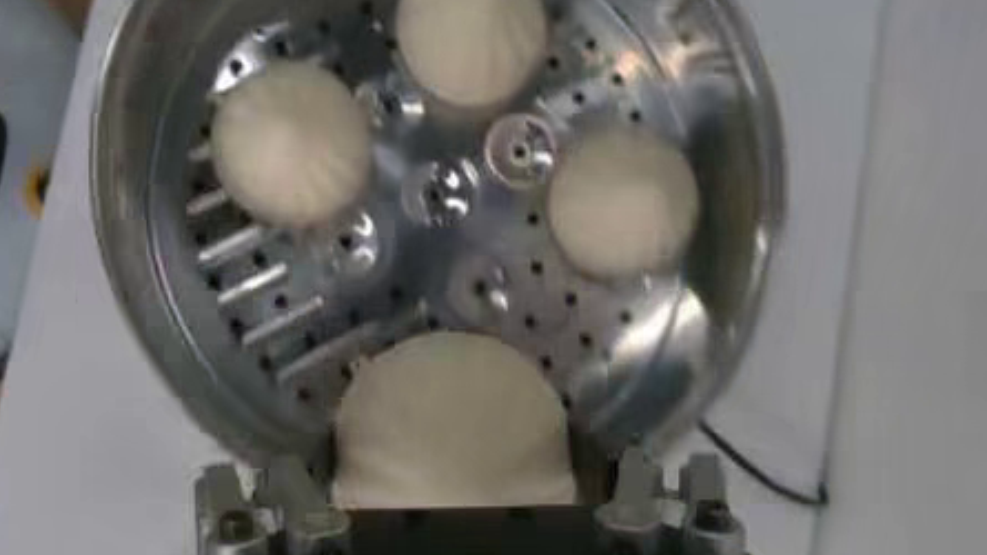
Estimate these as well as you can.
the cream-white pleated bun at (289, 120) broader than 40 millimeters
yes
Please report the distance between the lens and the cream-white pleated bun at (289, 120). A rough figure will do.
I'd estimate 0.33 meters.
